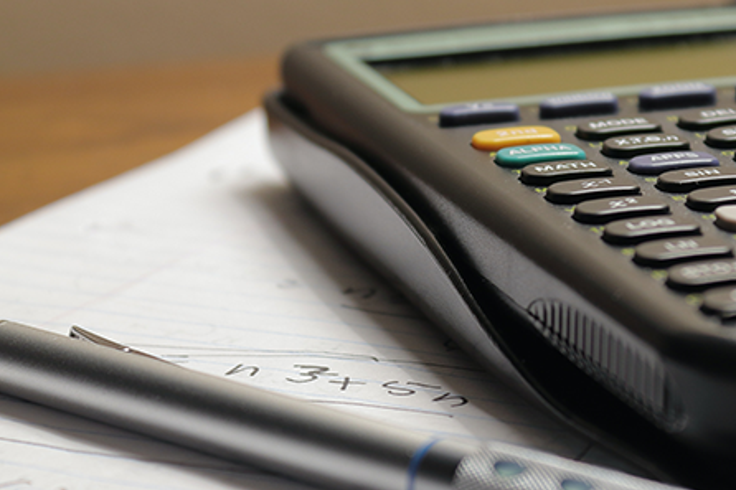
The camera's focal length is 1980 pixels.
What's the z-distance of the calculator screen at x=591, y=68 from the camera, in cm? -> roughly 28.1 centimetres
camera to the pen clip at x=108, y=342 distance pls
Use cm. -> roughly 22.4 centimetres
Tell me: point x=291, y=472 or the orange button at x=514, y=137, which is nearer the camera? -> point x=291, y=472
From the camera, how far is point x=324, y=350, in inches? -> roughly 9.1 inches
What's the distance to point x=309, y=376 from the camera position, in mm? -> roughly 224 millimetres
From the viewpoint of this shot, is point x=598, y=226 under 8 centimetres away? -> no
